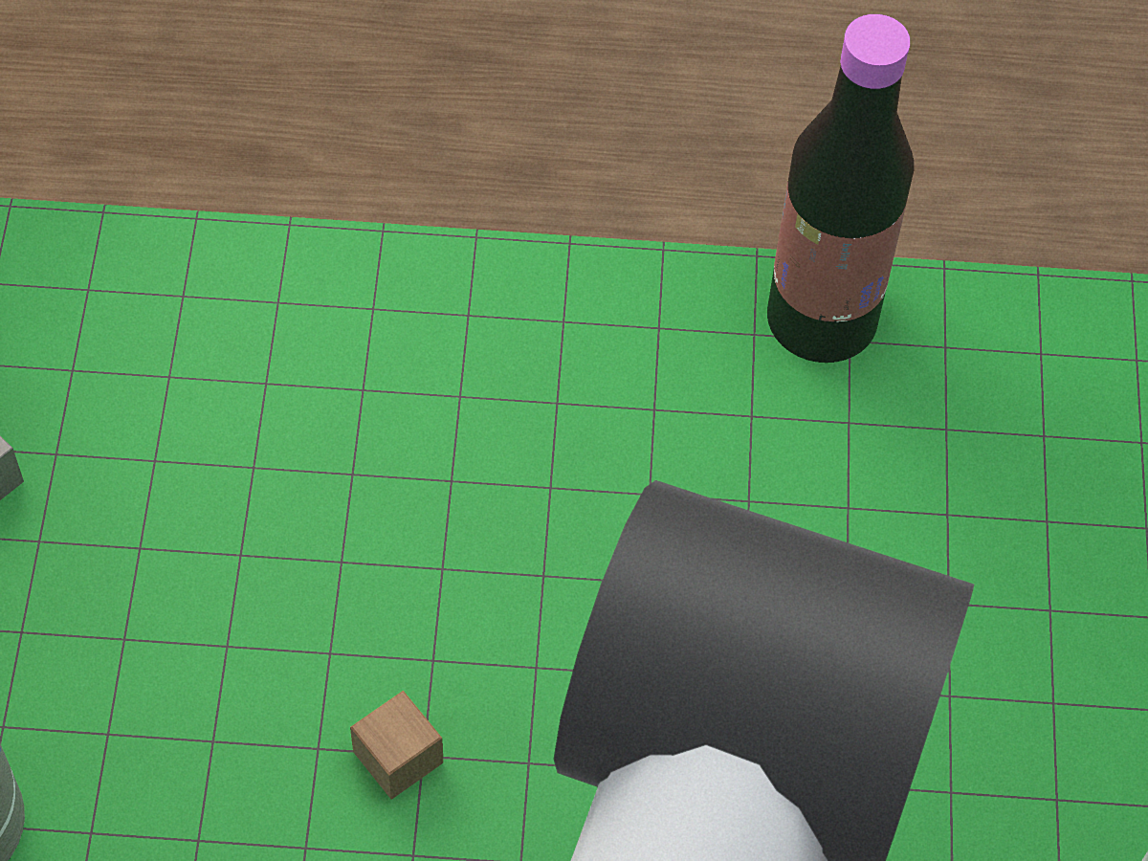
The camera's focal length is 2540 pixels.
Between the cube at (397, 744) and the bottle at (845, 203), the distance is 0.34 metres.
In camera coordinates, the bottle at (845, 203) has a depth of 1.23 metres.
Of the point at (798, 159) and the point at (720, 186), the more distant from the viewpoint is the point at (720, 186).
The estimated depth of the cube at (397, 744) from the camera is 1.20 metres.
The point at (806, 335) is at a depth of 1.33 metres.
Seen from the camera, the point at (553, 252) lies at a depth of 1.38 metres.
